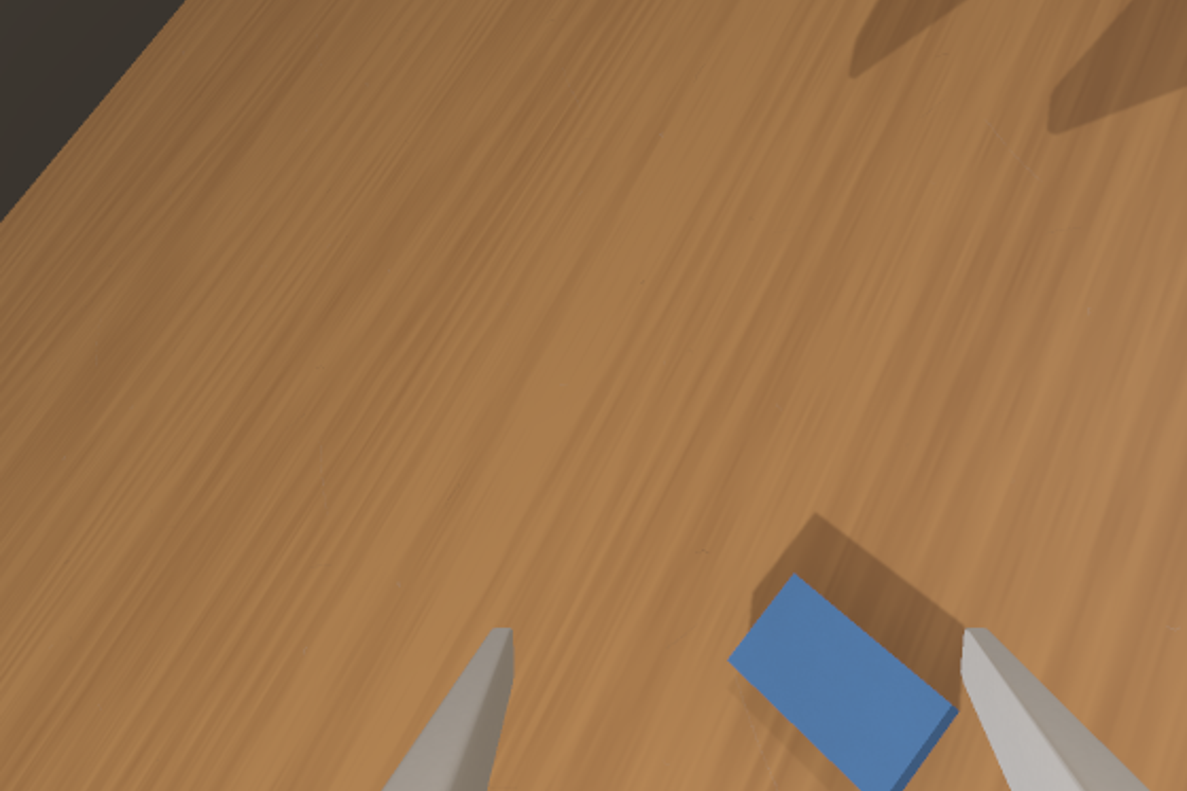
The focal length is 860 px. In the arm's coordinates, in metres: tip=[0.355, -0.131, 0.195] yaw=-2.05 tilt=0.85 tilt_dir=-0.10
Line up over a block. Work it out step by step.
Block: at (842, 692)
Where the gripper would land if it went straight down: (890, 727)
Gap right in the picture: about -0.011 m
Gap up in the picture: about 0.009 m
Picture right, in the arm's axes = (cos(yaw), sin(yaw)) = (cos(-2.05), sin(-2.05)) = (-0.461, -0.887)
Picture up, in the arm's axes = (-sin(yaw), cos(yaw)) = (0.887, -0.461)
Move = gap right * picture right + gap up * picture up = -0.011 * (-0.461, -0.887) + 0.009 * (0.887, -0.461) = (0.013, 0.006) m
Goal = tip + move = (0.355, -0.131) + (0.013, 0.006) = (0.368, -0.125) m
Length of the move = sqrt(0.013^2 + 0.006^2) = 0.014 m
Already lined up (within 0.02 m)? 0.014 < 0.02, so yes
